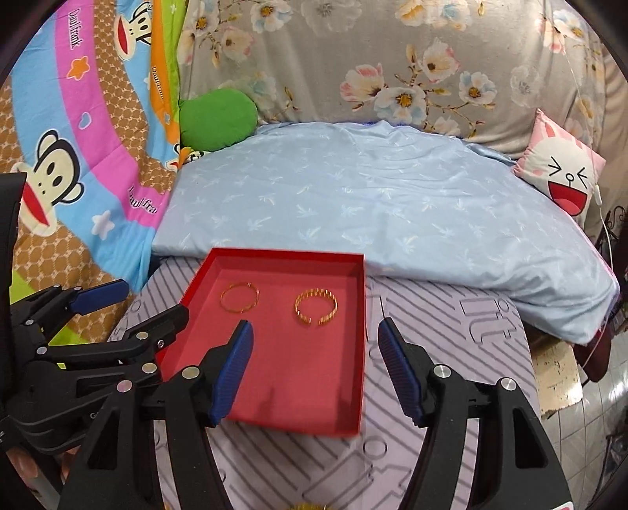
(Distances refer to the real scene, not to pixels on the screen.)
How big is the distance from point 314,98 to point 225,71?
42.2 cm

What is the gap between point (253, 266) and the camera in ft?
1.26

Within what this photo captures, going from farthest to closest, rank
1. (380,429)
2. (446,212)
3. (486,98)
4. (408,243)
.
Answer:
(486,98) > (446,212) > (408,243) > (380,429)

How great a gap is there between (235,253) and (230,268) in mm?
36

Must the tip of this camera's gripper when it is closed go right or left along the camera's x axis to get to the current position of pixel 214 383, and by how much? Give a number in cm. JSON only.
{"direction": "left", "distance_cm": 3.5}

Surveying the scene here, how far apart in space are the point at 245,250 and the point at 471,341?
1.181ft

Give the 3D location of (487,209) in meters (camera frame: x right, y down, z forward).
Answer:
(0.412, -0.131, 0.466)

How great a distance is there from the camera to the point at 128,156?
0.43 metres

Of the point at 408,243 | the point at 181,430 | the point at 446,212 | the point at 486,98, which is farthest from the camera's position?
the point at 486,98

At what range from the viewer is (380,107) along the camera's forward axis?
831mm

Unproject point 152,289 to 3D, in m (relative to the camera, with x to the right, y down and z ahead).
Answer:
(-0.298, 0.047, 0.372)

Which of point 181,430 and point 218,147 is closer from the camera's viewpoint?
point 181,430

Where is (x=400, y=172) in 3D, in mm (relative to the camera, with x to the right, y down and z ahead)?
(226, -241, 585)

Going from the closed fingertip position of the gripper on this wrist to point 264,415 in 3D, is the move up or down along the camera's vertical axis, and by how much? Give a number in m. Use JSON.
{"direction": "down", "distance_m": 0.131}

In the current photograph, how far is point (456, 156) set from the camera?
704 millimetres

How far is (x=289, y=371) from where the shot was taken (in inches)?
10.63

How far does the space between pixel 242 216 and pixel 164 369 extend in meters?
0.31

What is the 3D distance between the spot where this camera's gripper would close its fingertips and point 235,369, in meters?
0.05

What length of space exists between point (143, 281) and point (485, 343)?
605 mm

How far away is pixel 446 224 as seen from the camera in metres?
0.42

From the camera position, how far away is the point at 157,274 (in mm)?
402

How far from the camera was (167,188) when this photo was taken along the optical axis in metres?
0.53

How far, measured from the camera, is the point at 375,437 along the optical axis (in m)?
0.20

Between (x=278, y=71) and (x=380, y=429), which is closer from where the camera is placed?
(x=380, y=429)

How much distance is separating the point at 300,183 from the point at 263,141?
42.7 cm

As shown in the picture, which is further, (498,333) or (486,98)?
(486,98)

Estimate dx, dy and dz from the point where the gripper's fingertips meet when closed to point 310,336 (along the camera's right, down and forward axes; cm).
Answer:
(-0.7, 5.6, 17.6)
